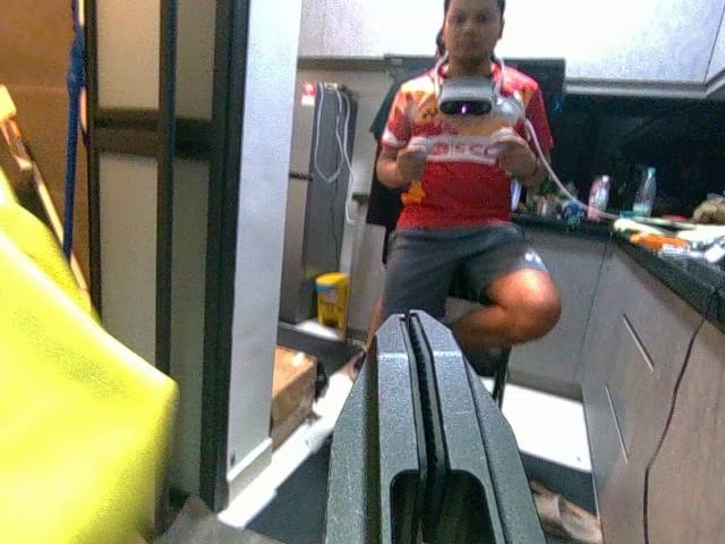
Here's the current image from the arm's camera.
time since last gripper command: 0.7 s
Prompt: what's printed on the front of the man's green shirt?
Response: his shirt is red, not green; it has white lettering

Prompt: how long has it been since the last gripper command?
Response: 0.7 seconds

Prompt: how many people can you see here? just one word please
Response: one

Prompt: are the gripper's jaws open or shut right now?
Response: shut, or very nearly

Prompt: What's the depth to point (454,85)?
Response: Roughly 1144 millimeters.

